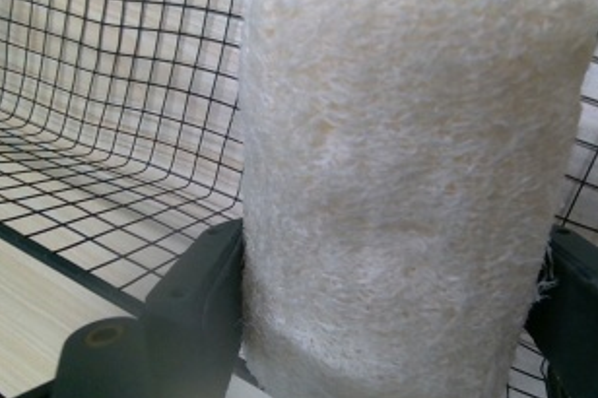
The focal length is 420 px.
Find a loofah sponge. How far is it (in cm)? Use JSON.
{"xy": [406, 212], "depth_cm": 6.2}
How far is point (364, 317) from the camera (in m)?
0.069
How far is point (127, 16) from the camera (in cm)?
20.4
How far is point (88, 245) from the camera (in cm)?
24.0
